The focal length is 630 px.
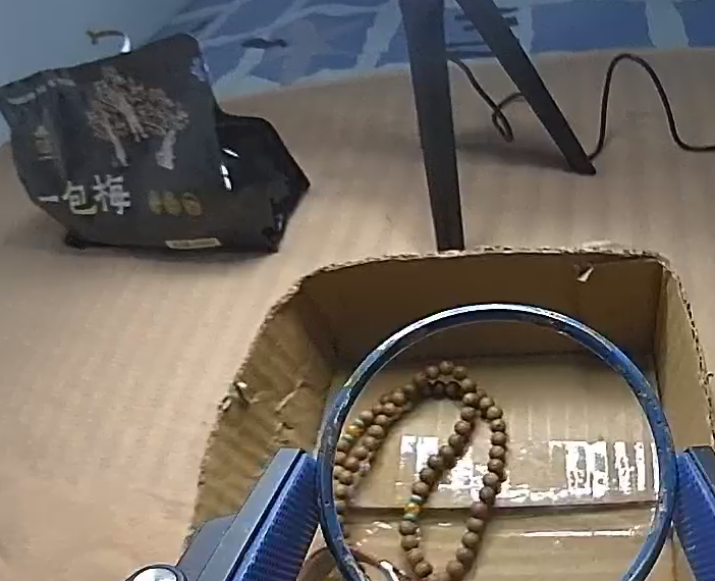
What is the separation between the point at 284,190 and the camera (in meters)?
0.412

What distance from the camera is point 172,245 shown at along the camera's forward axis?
42.6 cm

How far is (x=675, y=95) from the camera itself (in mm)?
395

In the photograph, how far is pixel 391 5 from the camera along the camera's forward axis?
2.195ft

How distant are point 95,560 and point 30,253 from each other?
329mm

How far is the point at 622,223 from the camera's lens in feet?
1.087

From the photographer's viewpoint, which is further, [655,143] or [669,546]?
[655,143]

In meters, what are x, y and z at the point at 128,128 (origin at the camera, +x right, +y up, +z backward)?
(-0.154, 0.103, -0.386)

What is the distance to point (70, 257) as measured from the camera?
490mm

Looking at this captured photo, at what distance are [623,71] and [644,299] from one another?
274 millimetres

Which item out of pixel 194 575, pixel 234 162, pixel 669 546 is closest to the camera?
pixel 194 575

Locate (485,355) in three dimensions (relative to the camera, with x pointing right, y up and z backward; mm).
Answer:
(59, -30, -287)

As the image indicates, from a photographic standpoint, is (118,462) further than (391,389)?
Yes

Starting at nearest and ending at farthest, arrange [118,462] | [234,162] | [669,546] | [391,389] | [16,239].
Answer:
[669,546], [391,389], [118,462], [234,162], [16,239]

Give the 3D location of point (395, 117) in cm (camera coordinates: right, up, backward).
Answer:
(2.7, 13.3, -47.2)

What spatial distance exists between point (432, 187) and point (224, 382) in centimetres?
15.7

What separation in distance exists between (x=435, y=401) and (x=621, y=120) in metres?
0.249

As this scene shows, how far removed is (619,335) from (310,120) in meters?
0.335

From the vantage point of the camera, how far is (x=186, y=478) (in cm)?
30.7

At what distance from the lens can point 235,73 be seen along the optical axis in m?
0.646

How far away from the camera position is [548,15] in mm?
556

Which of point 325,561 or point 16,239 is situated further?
point 16,239

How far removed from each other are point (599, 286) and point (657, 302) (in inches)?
1.02
